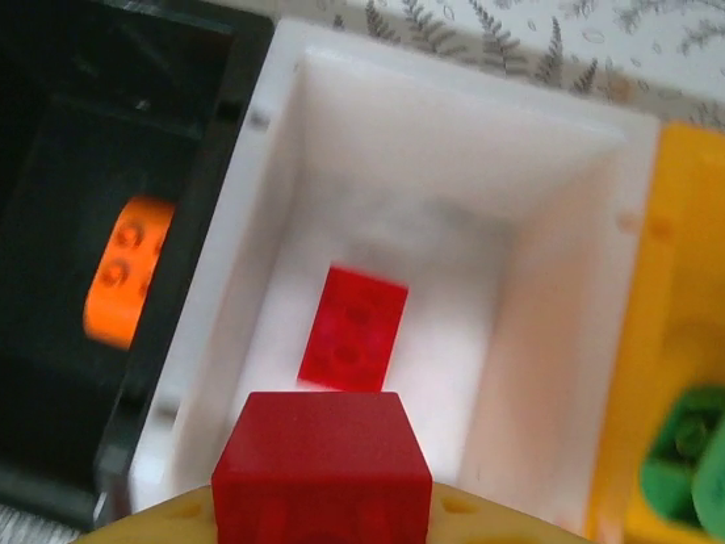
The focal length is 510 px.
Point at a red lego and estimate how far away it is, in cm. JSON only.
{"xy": [322, 460], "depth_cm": 6.9}
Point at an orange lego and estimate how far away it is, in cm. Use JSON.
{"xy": [128, 270], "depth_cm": 20.1}
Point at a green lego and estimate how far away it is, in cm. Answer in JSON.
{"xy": [690, 463], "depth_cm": 19.0}
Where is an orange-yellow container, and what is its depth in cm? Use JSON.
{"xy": [663, 263], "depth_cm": 14.4}
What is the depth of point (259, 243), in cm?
17.6
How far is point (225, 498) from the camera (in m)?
0.065
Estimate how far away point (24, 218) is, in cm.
22.5
